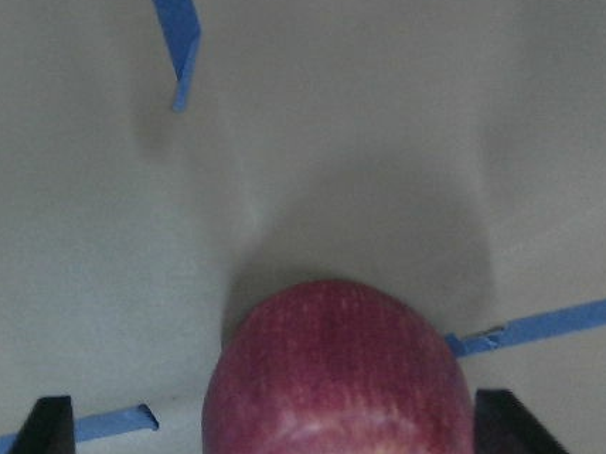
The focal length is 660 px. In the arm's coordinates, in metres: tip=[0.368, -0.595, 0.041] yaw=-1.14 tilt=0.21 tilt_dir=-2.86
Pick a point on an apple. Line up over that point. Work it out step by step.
Apple: pixel (339, 405)
Going straight down, the gripper lands at: (269, 407)
Offset right in the picture ≈ 0.015 m
Offset up in the picture ≈ 0.007 m
Picture right, in the arm's axes = (cos(yaw), sin(yaw)) = (cos(-1.14), sin(-1.14)) = (0.418, -0.909)
Picture up, in the arm's axes = (-sin(yaw), cos(yaw)) = (0.909, 0.418)
Move = offset right × picture right + offset up × picture up = 0.015 × (0.418, -0.909) + 0.007 × (0.909, 0.418) = (0.013, -0.011) m
New position = tip + move = (0.368, -0.595) + (0.013, -0.011) = (0.381, -0.606) m
Length of the move = √(0.013² + (-0.011)²) = 0.017 m
Already lined up (within 0.02 m)? 0.017 < 0.02, so yes
